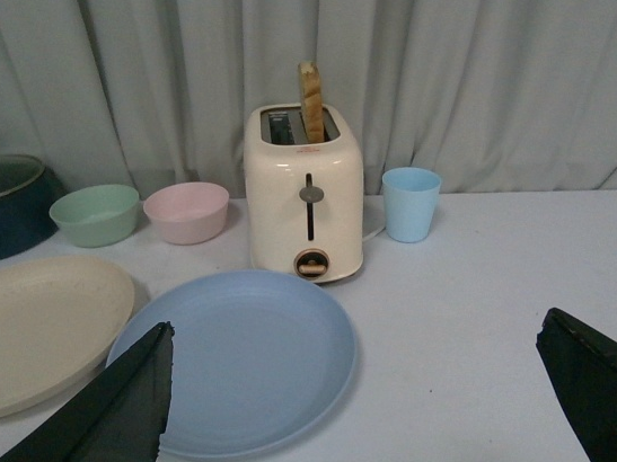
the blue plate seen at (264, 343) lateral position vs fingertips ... left: 0.047 m
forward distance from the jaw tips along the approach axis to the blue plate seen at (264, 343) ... 0.257 m
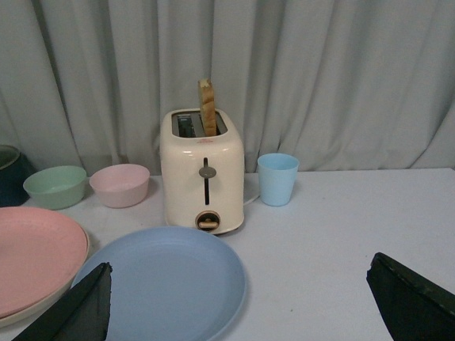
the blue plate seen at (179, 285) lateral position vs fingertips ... left: 0.040 m
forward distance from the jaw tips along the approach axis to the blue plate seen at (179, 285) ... 0.242 m
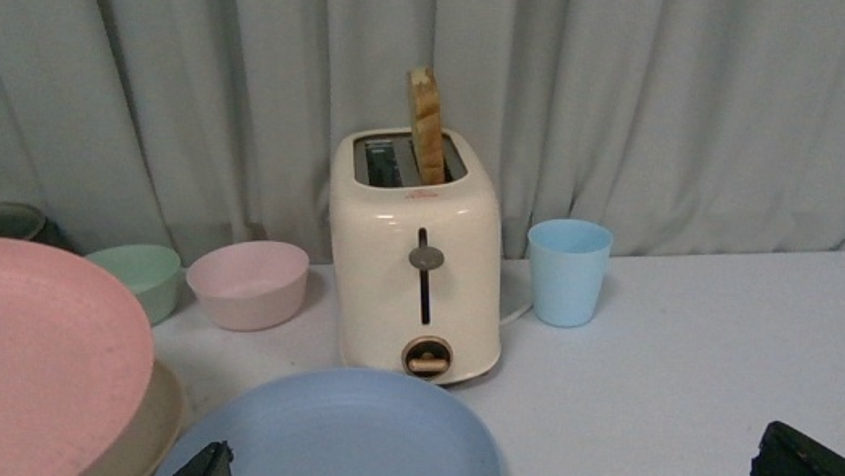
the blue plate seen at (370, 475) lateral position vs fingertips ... left: 0.041 m
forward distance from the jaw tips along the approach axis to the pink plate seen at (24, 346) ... 0.272 m
